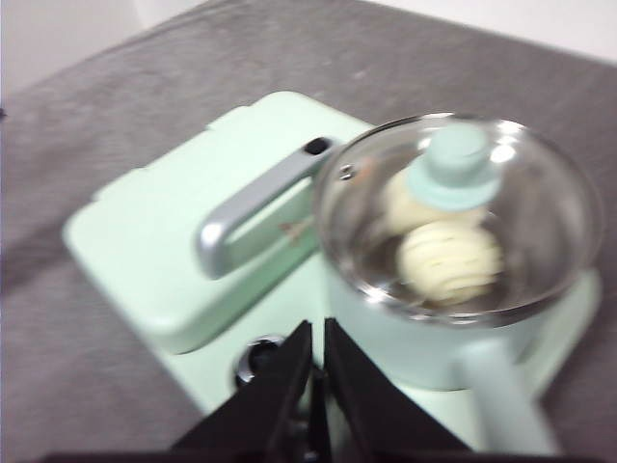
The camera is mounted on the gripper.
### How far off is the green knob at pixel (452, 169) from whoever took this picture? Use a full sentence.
Measured from the camera, the green knob at pixel (452, 169) is 0.224 m away.

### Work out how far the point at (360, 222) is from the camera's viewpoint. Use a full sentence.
The distance between the camera and the point at (360, 222) comes out to 0.300 m.

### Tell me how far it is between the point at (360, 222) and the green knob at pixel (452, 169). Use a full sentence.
The point at (360, 222) and the green knob at pixel (452, 169) are 0.090 m apart.

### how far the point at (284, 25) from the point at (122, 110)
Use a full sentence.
The distance from the point at (284, 25) to the point at (122, 110) is 0.316 m.

